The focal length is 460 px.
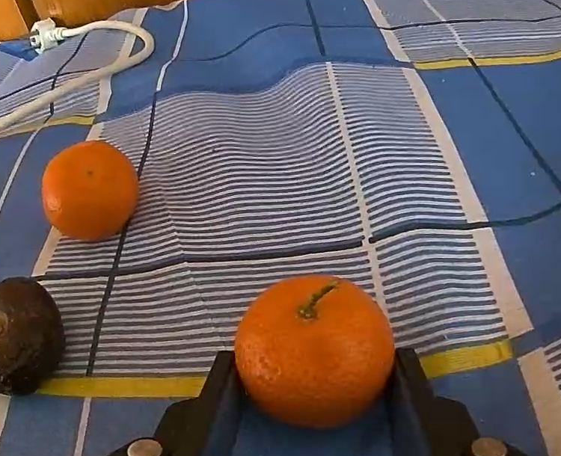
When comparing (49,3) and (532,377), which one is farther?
(49,3)

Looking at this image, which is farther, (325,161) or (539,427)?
(325,161)

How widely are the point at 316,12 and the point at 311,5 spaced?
0.013 meters

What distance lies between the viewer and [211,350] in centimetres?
13.1

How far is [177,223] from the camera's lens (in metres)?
0.169

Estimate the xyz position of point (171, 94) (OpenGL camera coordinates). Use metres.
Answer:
(-0.058, 0.070, -0.230)

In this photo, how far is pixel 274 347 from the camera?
9.8 cm

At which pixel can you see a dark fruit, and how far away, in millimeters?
(11, 336), 125 millimeters

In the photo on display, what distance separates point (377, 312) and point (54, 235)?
0.143 m

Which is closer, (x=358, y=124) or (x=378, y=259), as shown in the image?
(x=378, y=259)

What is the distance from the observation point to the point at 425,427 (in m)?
0.081

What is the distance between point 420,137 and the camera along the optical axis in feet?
0.576

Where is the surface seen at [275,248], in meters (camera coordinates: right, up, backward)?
(-0.002, -0.007, -0.152)

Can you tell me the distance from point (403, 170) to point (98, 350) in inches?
4.89

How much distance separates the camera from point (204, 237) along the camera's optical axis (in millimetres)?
161

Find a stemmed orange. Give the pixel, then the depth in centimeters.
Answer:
(314, 350), 9.5 centimeters

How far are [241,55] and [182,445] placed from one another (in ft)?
0.699

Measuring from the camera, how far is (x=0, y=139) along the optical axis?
231mm

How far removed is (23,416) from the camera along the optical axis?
0.124 metres
